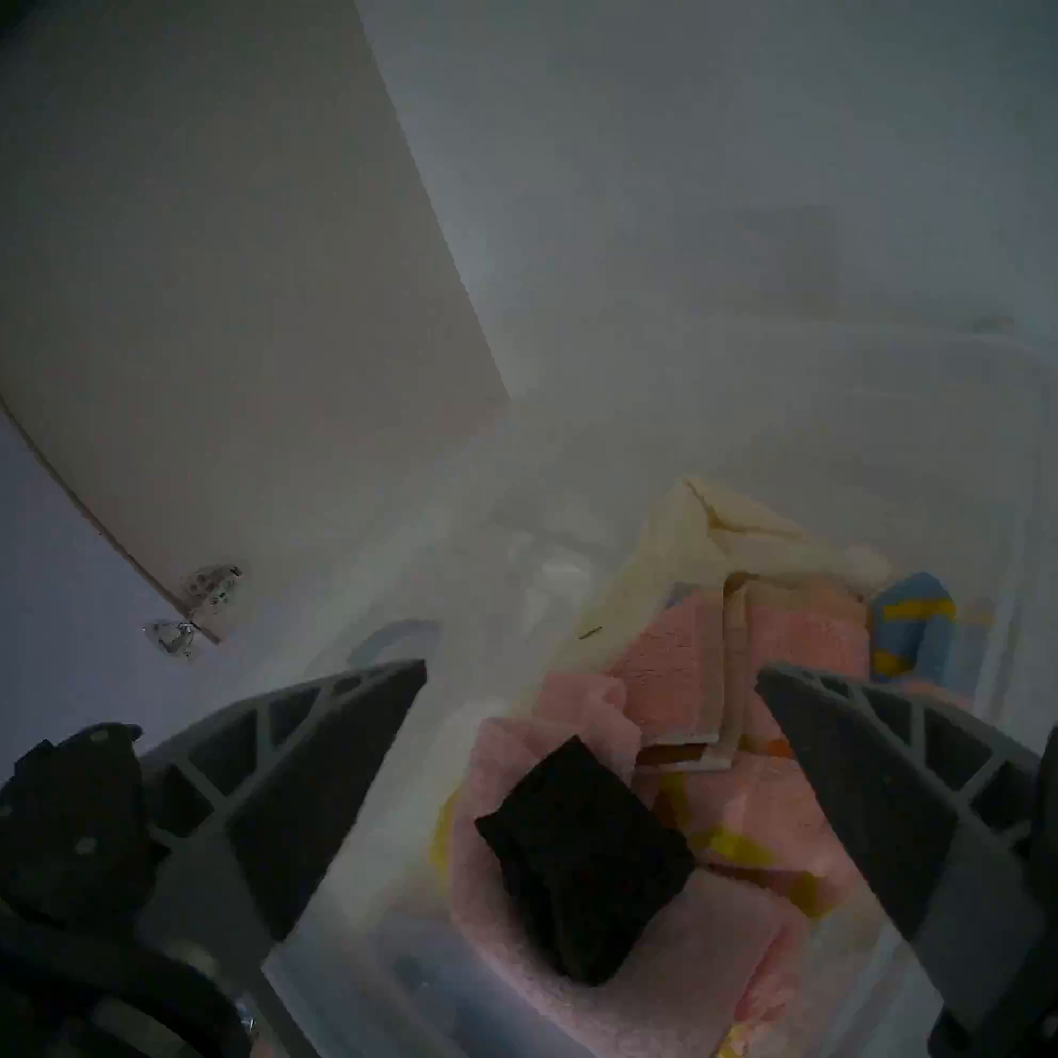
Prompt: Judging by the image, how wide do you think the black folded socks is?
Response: About 3.5 inches.

